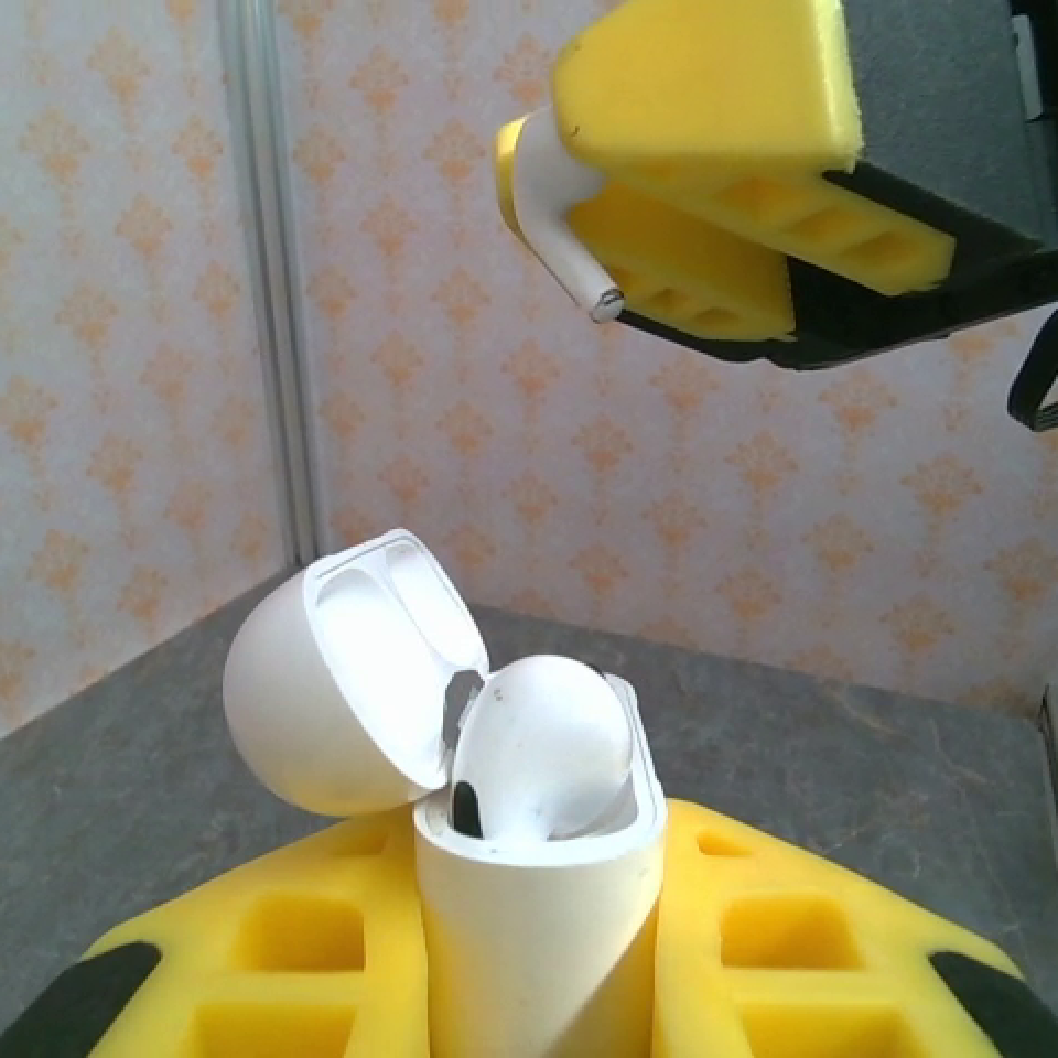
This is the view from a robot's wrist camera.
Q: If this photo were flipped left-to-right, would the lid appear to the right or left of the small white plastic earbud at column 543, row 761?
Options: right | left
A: right
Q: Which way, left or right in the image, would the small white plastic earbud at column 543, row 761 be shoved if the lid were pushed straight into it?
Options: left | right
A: right
